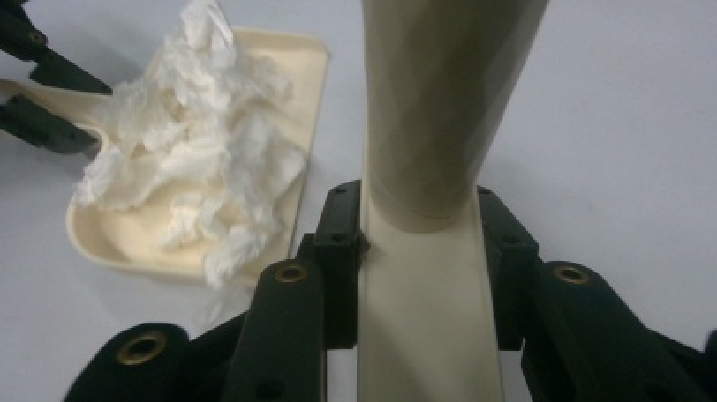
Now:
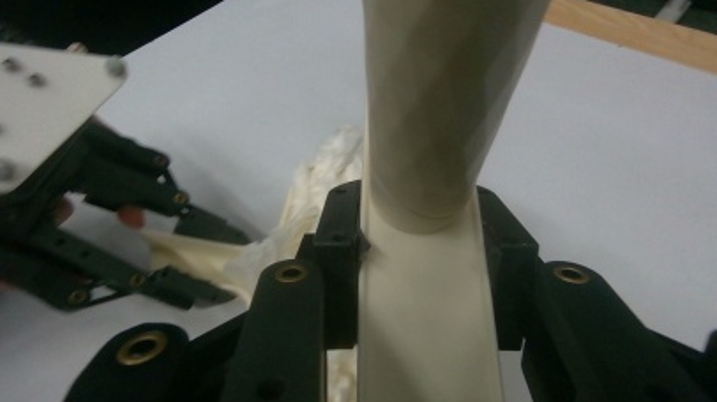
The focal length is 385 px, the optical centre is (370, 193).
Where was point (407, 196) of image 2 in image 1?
on the gripper
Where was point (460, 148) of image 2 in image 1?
on the gripper
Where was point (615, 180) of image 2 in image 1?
[614, 82]
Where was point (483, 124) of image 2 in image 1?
on the gripper
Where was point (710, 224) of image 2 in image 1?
out of view
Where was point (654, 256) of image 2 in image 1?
[656, 156]
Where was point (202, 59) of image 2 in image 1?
out of view
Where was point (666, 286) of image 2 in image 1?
[669, 185]
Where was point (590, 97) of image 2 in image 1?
[586, 1]
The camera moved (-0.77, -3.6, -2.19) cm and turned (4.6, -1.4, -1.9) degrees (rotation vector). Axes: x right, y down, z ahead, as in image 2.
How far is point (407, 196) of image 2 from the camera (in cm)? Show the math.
Match in image 1: it moves with the camera, so can't triangulate
Depth by eye ≈ 7.6 cm
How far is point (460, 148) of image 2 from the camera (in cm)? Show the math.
Match in image 1: it moves with the camera, so can't triangulate
Depth by eye ≈ 6.3 cm
